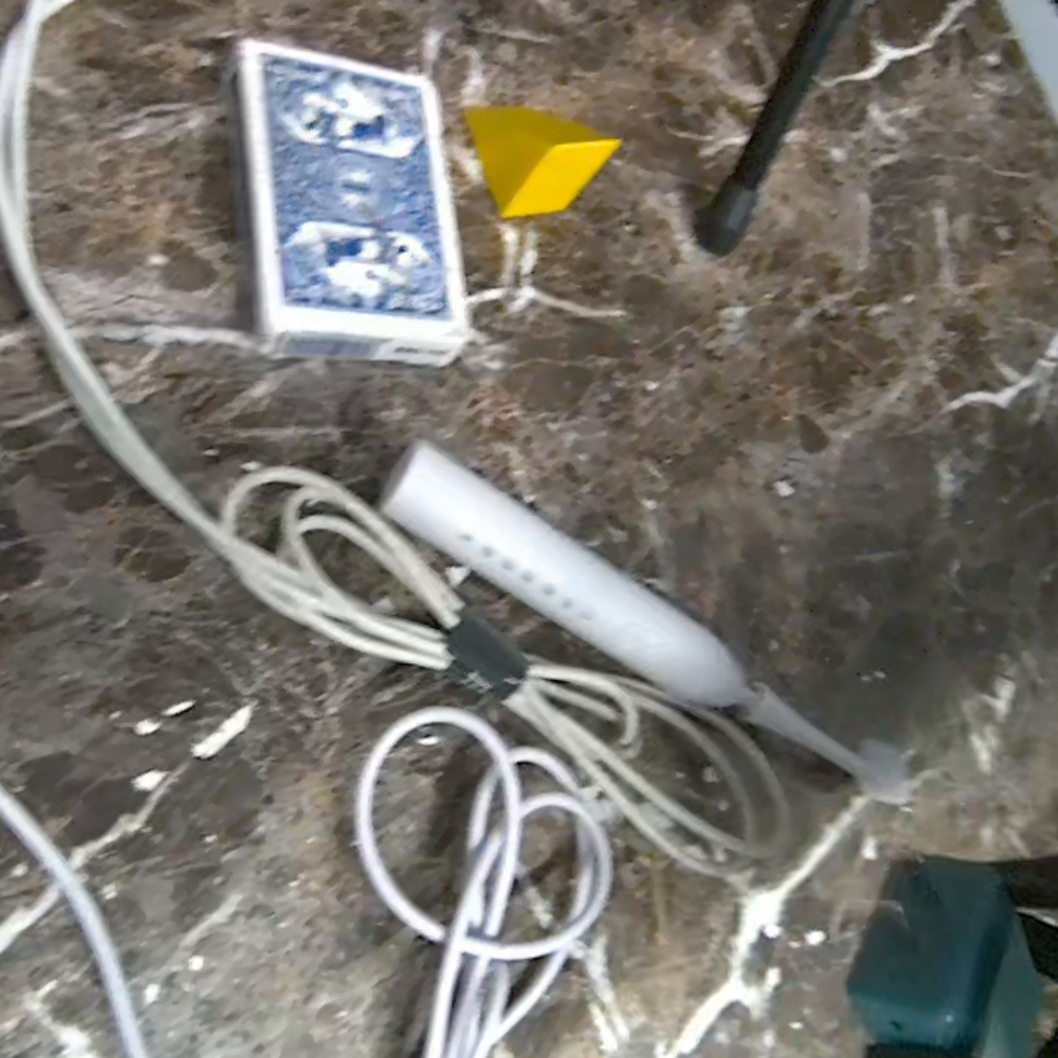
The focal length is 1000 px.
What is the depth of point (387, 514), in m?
0.301
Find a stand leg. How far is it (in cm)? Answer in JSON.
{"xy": [721, 225], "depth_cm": 39.6}
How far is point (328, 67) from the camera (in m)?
0.318
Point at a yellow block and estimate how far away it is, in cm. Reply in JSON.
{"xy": [544, 157], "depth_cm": 33.5}
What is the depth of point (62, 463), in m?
0.271
